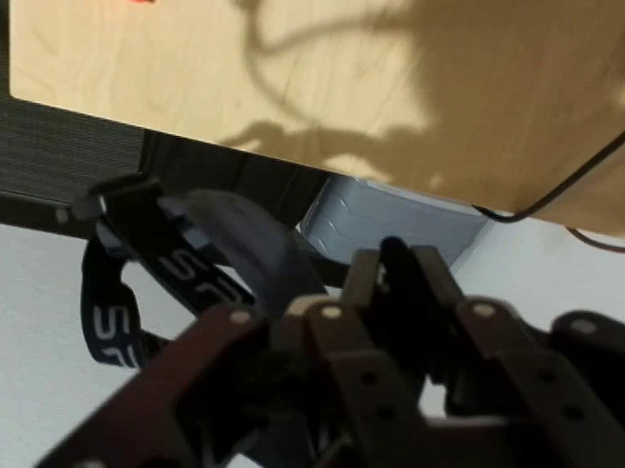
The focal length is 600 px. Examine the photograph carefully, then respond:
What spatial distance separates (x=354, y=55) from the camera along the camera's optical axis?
0.407 meters

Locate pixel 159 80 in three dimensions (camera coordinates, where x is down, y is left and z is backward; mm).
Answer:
(-105, 105, -407)

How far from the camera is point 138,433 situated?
3.55 inches

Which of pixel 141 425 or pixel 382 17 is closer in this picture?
pixel 141 425

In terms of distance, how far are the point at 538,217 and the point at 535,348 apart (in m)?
0.432

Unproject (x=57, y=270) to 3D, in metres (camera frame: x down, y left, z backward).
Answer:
(0.079, 0.553, -1.280)

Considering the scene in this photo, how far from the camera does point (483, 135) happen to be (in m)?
0.457

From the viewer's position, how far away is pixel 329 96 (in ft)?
1.398

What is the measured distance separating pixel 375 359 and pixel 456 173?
39.6cm

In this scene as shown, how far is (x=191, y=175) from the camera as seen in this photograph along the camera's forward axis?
1133 mm

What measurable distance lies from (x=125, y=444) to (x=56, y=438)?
3.439 feet

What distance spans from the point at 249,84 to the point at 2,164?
114.3 cm

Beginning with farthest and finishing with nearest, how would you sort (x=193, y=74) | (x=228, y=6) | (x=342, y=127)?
(x=342, y=127), (x=193, y=74), (x=228, y=6)

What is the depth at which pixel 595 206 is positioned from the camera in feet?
1.689

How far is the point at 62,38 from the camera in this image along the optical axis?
0.383 m

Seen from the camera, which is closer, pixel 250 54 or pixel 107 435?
pixel 107 435

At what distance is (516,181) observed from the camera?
489 mm

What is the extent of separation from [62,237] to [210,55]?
1091 millimetres

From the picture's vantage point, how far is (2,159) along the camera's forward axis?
133.4 centimetres

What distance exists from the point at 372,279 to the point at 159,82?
1.015 ft

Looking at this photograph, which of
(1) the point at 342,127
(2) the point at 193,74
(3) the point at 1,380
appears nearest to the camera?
(2) the point at 193,74

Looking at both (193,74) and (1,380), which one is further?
(1,380)

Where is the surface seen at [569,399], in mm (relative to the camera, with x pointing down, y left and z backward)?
(26, -40, -96)
